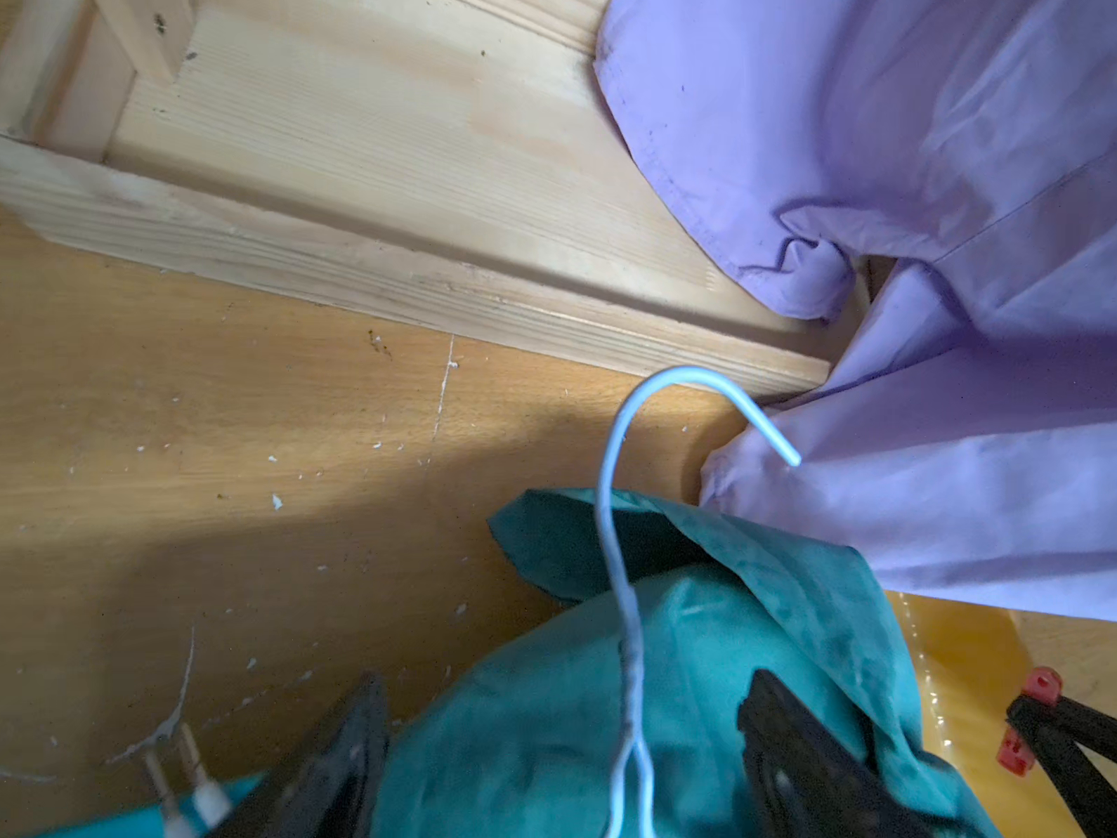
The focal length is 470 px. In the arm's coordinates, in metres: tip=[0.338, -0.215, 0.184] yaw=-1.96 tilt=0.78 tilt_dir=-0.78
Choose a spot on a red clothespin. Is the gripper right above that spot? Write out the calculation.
Red clothespin: at (1042, 685)
Going straight down, the gripper lands at: (442, 602)
Offset right in the image ≈ 0.313 m
Offset up in the image ≈ -0.044 m
Image right, in the arm's axes = (cos(yaw), sin(yaw)) = (cos(-1.96), sin(-1.96)) = (-0.379, -0.925)
Image up, in the arm's axes = (-sin(yaw), cos(yaw)) = (0.925, -0.379)
Move = offset right · image right + offset up · image up = 0.313 · (-0.379, -0.925) + (-0.044) · (0.925, -0.379) = (-0.159, -0.273) m
Goal = tip + move = (0.338, -0.215) + (-0.159, -0.273) = (0.179, -0.488) m
Length of the move = √((-0.159)² + (-0.273)²) = 0.316 m
Lined up (within 0.02 m)? 0.316 ≥ 0.02, so no
